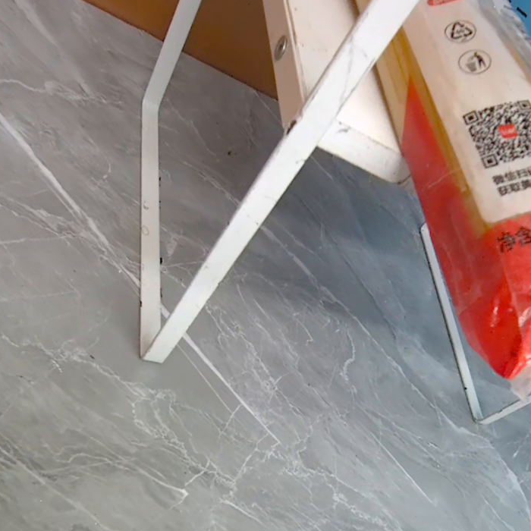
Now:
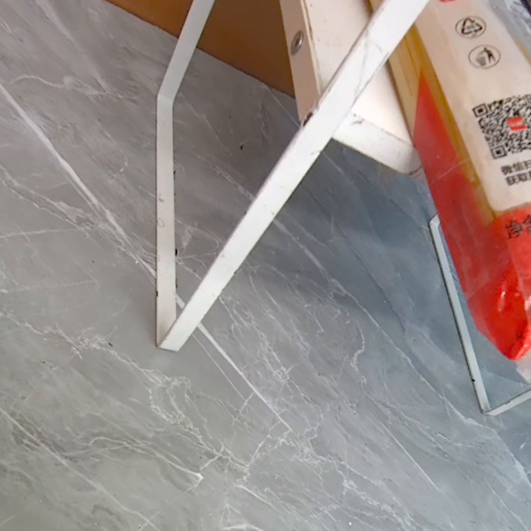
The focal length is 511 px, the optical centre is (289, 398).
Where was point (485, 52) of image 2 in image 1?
[476, 57]
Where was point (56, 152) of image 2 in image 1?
[37, 158]
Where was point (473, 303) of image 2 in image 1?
[465, 318]
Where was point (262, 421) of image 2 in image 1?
[250, 434]
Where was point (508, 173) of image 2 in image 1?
[500, 183]
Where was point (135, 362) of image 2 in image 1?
[117, 374]
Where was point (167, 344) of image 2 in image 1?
[151, 355]
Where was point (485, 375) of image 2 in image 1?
[478, 383]
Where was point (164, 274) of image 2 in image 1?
[148, 284]
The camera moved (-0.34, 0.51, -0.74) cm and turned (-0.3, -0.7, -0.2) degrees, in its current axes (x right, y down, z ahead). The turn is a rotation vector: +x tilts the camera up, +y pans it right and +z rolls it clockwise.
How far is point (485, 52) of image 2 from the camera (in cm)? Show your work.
Same point in image 1: (476, 57)
Lens distortion: small, but non-square pixels can throw off triangulation
Depth ≈ 18.3 cm
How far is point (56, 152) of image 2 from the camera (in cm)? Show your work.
Same point in image 1: (37, 158)
Lens distortion: small, but non-square pixels can throw off triangulation
Depth ≈ 31.0 cm
